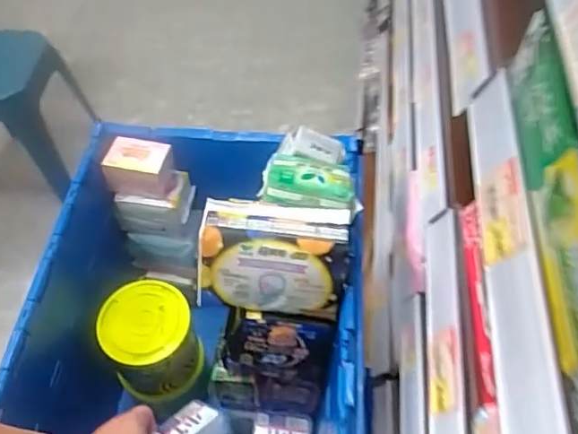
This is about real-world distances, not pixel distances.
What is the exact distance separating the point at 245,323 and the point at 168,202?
283 mm

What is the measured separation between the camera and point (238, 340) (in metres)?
0.75

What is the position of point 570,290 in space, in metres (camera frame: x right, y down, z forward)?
(0.146, 0.038, 0.309)

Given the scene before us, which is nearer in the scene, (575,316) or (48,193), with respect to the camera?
(575,316)

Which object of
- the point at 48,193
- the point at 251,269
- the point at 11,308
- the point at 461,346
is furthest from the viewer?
the point at 48,193

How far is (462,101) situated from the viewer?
49.3cm

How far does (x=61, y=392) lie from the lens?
31.14 inches

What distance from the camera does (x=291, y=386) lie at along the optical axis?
827mm

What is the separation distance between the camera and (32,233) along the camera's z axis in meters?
1.87

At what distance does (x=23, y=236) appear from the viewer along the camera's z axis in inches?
73.78

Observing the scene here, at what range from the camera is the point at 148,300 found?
0.87 m

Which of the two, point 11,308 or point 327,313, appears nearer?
point 327,313

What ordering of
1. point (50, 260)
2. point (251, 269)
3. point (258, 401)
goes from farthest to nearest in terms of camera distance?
point (258, 401) → point (50, 260) → point (251, 269)

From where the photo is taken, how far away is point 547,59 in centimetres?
37.3

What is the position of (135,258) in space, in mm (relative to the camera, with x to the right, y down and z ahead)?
(-283, 77, 1044)

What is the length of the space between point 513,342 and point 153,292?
62.3cm

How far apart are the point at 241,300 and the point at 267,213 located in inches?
4.42

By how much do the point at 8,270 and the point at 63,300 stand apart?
1167 mm

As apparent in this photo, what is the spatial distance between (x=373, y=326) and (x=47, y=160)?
1111 mm

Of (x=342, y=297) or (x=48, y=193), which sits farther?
(x=48, y=193)

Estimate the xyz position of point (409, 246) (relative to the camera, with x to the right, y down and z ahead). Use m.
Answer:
(0.165, 0.040, 0.797)

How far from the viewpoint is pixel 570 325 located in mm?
303

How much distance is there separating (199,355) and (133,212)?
257 mm
